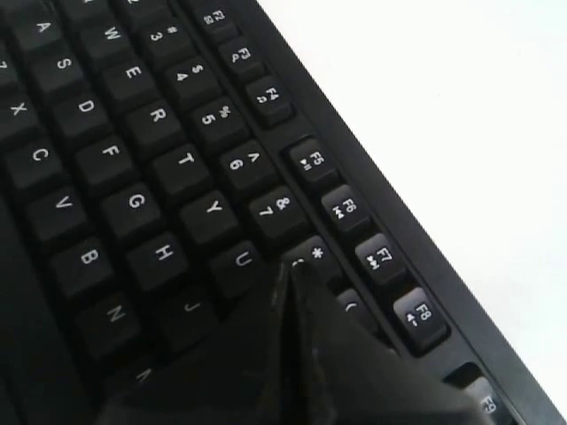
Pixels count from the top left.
Give me the depth of the surface at (x=256, y=223). A rough figure will do. Reply in plain English. -> Roughly 5 inches from the viewpoint.
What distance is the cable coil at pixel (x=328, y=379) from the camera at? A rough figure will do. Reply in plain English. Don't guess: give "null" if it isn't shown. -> null
How much distance separates the camera from the keyboard at pixel (x=134, y=132)? A rough figure will do. Reply in plain English. Don't guess: give "null" if it isn't shown. -> 6 inches or so.
In this picture, how far from the camera is the surface at (x=20, y=207)? A rough figure will do. Reply in plain English. -> 5 inches from the camera.
